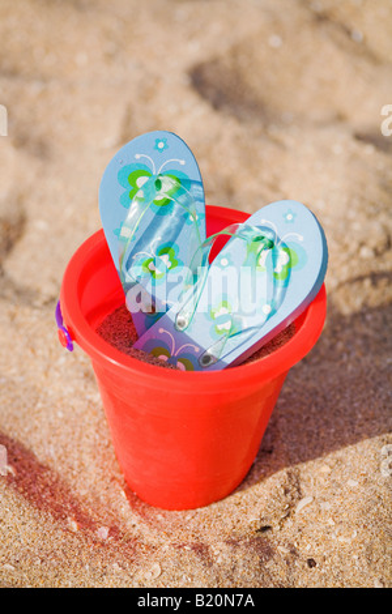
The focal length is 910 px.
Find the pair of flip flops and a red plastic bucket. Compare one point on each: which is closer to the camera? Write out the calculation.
Pair of flip flops: at (183, 265), depth: about 66.8 cm
Red plastic bucket: at (178, 405), depth: about 58.3 cm
Comparison: 58.3 < 66.8
Answer: red plastic bucket
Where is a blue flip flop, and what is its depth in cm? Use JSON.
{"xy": [152, 220], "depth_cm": 66.2}
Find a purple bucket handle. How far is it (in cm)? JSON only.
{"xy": [63, 331], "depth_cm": 61.3}
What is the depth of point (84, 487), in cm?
70.0
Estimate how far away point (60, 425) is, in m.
0.743
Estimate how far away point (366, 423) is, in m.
0.724
